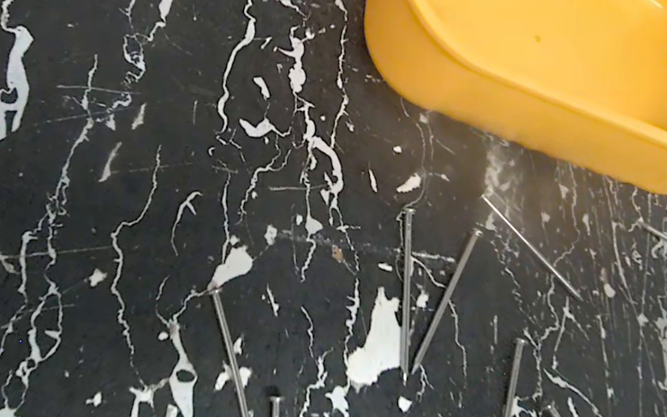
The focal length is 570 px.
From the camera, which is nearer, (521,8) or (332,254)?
(332,254)

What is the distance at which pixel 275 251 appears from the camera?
0.255 metres

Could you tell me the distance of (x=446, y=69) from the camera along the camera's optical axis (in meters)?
0.254

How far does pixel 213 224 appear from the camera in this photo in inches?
9.73

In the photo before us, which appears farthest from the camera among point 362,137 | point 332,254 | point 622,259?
point 622,259

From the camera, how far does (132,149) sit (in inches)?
9.47

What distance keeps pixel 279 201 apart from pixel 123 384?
9.6 cm

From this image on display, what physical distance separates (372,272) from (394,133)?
69 millimetres

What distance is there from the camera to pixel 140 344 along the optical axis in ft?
0.738

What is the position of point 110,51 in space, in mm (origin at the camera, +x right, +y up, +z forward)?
(-102, 67, 246)

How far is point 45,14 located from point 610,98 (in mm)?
315

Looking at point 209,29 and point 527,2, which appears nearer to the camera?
point 209,29

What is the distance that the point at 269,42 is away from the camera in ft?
0.916

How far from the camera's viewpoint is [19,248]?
215mm

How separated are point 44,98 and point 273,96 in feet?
0.335

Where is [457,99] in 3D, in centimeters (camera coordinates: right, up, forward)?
(5.7, 5.0, 27.6)

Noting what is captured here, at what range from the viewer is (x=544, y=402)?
29.0 cm

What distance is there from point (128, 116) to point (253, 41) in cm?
7.2

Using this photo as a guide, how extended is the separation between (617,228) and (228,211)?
8.71 inches

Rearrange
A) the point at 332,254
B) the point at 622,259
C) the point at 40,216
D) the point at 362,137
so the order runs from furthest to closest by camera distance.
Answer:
1. the point at 622,259
2. the point at 362,137
3. the point at 332,254
4. the point at 40,216

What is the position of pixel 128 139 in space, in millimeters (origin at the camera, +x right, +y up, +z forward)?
(-90, 29, 241)

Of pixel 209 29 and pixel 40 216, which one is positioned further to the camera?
pixel 209 29

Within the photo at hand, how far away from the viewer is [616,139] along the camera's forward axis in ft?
0.897
